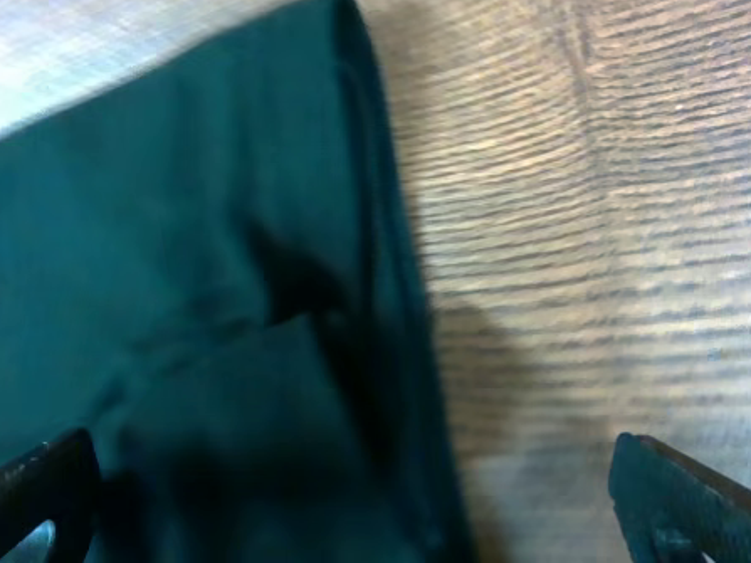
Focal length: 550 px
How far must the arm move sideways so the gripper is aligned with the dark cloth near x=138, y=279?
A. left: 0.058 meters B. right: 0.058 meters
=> A. left: 0.058 meters
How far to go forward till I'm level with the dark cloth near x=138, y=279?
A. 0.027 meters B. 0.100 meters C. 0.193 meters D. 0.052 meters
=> D. 0.052 meters
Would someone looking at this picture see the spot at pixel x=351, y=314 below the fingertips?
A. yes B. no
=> B. no
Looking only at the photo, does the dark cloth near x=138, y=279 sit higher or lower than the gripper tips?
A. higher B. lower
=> A. higher
